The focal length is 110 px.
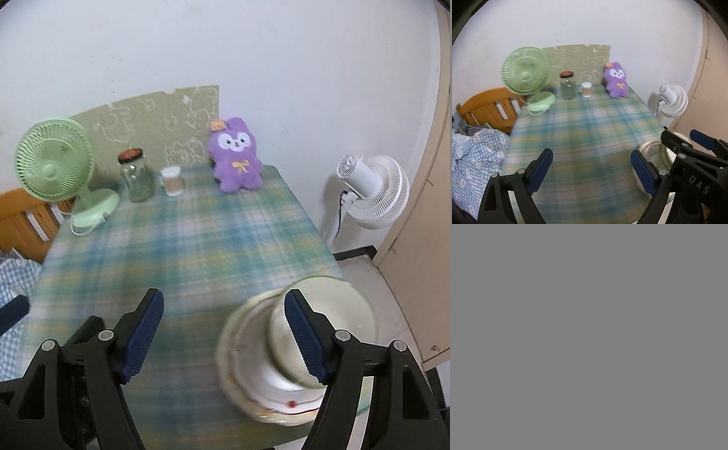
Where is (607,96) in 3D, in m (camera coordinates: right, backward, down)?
(0.095, -0.601, -0.139)

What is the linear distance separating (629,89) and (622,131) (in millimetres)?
389

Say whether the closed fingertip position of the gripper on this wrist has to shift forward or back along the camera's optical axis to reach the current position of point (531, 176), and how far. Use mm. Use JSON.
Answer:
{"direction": "back", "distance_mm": 65}

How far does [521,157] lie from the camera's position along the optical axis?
0.311 m

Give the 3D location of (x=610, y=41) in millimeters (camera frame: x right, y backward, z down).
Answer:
(116, -488, -467)

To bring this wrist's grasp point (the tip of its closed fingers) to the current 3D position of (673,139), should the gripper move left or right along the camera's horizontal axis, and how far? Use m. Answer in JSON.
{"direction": "right", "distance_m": 0.096}

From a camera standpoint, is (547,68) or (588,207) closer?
(588,207)

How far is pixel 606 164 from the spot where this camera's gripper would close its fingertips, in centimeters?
22.2

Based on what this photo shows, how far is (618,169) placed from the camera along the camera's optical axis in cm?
30.5

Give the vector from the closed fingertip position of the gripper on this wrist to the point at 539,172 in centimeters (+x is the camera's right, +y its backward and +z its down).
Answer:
(-4.6, 5.3, 1.2)

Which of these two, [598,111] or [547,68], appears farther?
[598,111]

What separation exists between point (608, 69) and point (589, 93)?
0.182 m

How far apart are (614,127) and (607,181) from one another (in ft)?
0.719

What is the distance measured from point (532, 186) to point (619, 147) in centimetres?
34.0

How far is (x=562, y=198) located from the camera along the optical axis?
0.233 m

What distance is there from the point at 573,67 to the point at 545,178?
1.925 ft

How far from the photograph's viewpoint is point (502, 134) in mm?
625

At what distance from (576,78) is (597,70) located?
145mm

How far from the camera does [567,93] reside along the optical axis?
53.5 cm

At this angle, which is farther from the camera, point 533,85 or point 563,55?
point 563,55

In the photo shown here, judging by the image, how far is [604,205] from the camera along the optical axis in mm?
224

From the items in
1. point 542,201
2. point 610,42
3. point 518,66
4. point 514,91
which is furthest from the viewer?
point 610,42

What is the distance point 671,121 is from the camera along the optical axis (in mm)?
1211

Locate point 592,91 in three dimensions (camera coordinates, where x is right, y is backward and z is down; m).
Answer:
(0.007, -0.635, -0.177)

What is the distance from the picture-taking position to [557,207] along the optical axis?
0.692 feet

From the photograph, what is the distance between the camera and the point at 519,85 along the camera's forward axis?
337 mm

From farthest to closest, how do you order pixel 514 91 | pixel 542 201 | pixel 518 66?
pixel 514 91
pixel 518 66
pixel 542 201
